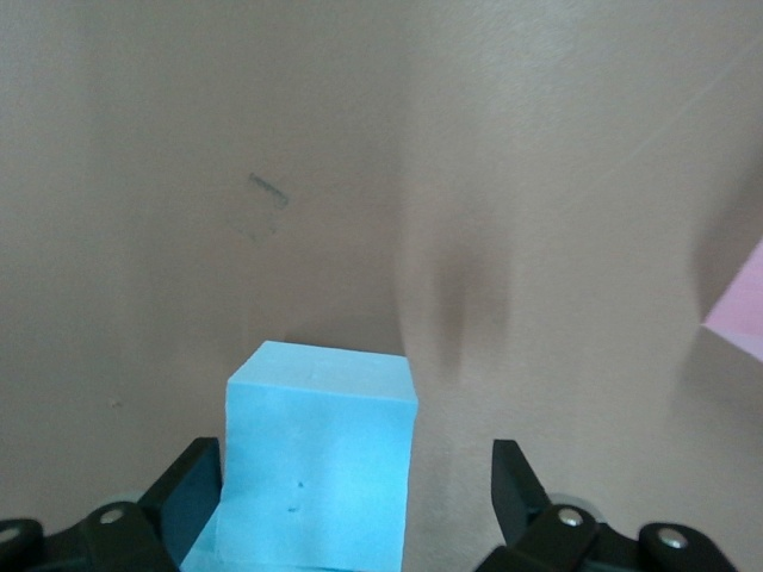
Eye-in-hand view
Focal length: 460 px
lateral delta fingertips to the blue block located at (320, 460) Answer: 0.4 inches left
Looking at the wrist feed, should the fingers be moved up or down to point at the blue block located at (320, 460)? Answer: Up
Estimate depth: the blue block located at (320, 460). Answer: 5.5 inches
